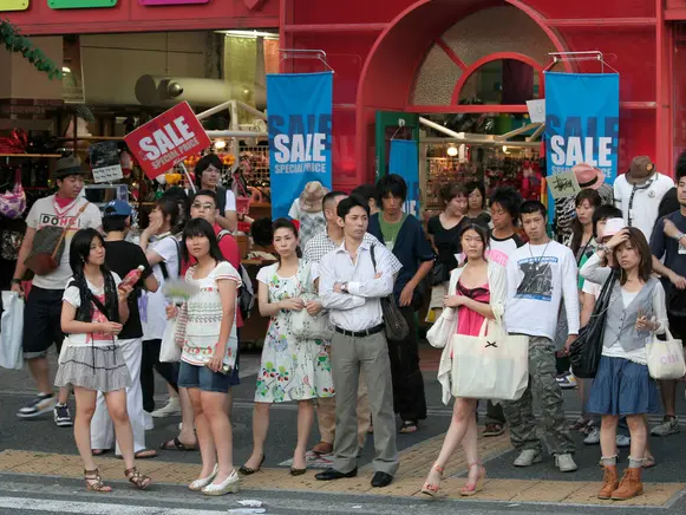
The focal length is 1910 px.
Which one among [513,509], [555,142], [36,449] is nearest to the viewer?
[513,509]

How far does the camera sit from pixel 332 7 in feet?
66.1

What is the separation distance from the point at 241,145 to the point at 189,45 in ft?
4.28

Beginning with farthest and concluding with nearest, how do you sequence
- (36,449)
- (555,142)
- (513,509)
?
(555,142) → (36,449) → (513,509)

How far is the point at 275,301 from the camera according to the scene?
40.5ft

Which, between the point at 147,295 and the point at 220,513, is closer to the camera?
the point at 220,513

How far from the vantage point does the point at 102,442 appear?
1356 cm

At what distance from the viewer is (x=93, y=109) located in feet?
75.8

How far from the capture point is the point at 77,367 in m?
12.0

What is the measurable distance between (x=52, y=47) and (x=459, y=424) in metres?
12.2

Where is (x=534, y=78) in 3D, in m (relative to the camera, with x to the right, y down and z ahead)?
(1.97, -1.84, 19.69)

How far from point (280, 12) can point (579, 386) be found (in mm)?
7649

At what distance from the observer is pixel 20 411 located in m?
15.4

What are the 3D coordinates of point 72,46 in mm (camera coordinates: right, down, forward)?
(-3183, -2481, 22517)

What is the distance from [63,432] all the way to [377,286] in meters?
3.84

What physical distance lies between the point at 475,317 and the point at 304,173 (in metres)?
8.41

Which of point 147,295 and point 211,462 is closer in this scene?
point 211,462

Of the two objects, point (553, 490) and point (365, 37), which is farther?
point (365, 37)

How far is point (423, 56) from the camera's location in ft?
67.4

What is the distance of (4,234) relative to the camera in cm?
2083

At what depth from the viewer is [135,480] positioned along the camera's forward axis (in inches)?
469

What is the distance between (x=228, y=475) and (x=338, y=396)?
0.89 metres

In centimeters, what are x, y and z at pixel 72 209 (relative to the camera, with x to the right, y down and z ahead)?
(-225, -40, 1588)
